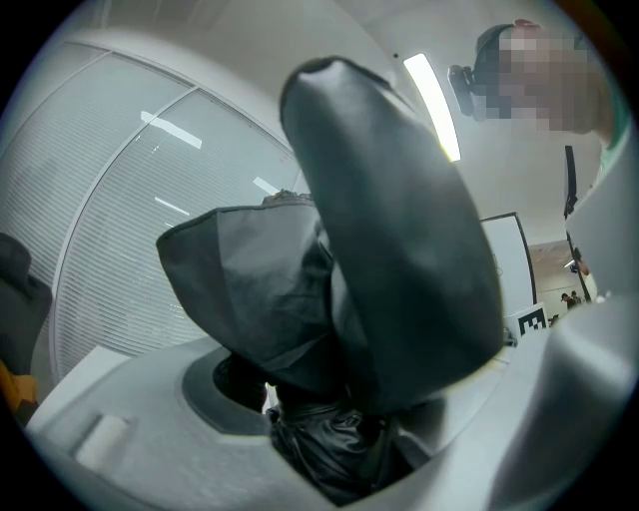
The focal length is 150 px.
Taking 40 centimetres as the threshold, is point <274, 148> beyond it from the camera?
yes
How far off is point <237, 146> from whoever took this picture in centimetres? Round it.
about 85 centimetres
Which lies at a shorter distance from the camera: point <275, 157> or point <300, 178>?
point <275, 157>
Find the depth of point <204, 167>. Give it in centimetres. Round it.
about 69 centimetres
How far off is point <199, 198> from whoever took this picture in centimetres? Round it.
about 67 centimetres
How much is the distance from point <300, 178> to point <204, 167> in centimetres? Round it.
about 78 centimetres
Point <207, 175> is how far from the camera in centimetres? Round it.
about 71 centimetres
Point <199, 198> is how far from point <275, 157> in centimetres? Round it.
about 70 centimetres
